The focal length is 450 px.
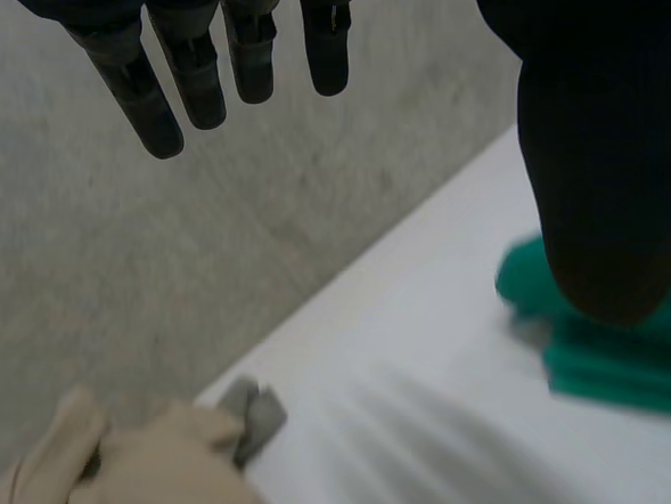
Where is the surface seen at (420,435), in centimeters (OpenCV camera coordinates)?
(5.7, 12.2, 29.4)

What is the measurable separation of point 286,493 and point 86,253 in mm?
425

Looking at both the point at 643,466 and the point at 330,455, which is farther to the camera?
the point at 330,455

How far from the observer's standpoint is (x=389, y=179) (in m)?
0.734

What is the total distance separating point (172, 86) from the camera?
608 millimetres

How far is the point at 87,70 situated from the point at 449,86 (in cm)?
55.2

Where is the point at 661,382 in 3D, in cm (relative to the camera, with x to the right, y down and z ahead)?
(15.8, 6.3, 21.2)

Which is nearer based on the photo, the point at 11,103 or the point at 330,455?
the point at 330,455

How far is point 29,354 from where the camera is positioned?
0.565 metres

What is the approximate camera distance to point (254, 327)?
666 mm

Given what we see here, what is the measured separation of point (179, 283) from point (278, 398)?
0.252 meters

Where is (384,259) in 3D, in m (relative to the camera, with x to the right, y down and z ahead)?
(0.069, 0.011, 0.632)

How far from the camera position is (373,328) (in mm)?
466

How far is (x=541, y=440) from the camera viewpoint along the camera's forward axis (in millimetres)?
237

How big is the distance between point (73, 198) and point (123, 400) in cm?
27.7

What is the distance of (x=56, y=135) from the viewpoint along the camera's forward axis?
56.5cm

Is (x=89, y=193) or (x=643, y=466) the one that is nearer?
(x=643, y=466)

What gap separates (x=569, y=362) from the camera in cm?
25.4

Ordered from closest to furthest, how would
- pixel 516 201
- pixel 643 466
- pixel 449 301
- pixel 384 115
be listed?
pixel 643 466 → pixel 449 301 → pixel 516 201 → pixel 384 115

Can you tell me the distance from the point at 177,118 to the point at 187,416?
409 millimetres

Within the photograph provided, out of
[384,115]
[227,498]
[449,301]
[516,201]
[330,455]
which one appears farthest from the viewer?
[384,115]

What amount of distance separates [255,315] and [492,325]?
1.321 feet

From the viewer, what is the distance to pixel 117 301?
23.57 inches
